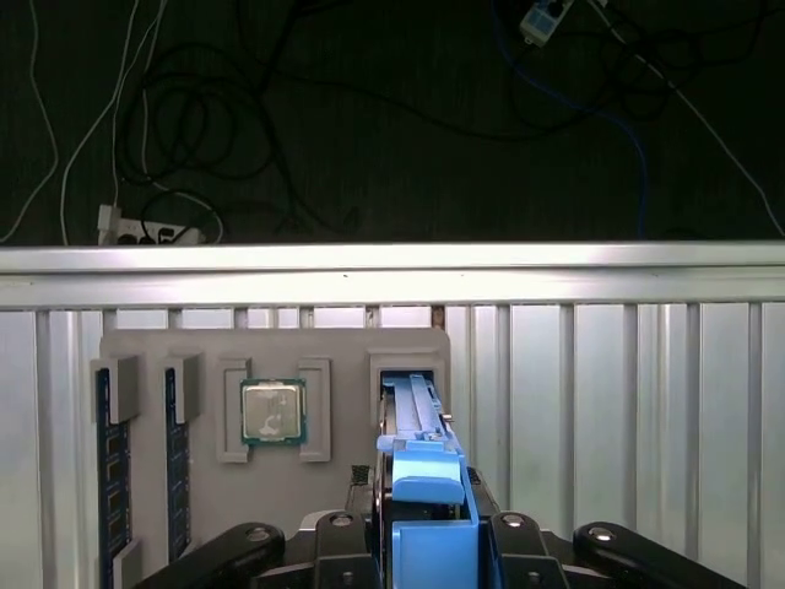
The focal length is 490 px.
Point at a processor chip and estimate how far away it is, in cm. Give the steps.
Pixel: (274, 412)
Endpoints: (272, 379), (272, 443)
Size in the image = 443 − 379 = 64 px
Real size ≈ 3.7 cm
Distance from the camera = focal length × real size ÷ size in the image = 490 × 3.7 ÷ 64 = 28.3 cm
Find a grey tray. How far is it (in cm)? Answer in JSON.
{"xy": [330, 351], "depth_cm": 28.8}
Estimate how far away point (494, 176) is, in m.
1.139
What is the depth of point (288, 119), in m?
1.123
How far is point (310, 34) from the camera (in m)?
1.118
